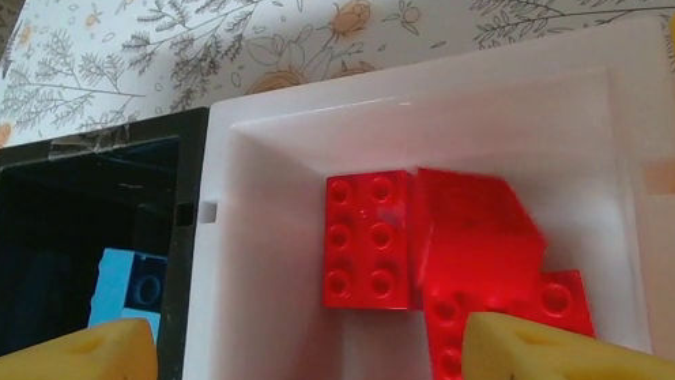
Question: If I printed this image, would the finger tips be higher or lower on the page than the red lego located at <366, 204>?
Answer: lower

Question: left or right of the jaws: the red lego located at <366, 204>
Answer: right

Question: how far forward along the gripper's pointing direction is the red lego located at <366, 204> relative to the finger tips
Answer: 0.094 m

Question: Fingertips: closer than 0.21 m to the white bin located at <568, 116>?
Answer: yes

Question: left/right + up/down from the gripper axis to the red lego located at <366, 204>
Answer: 0.023 m to the right and 0.032 m down

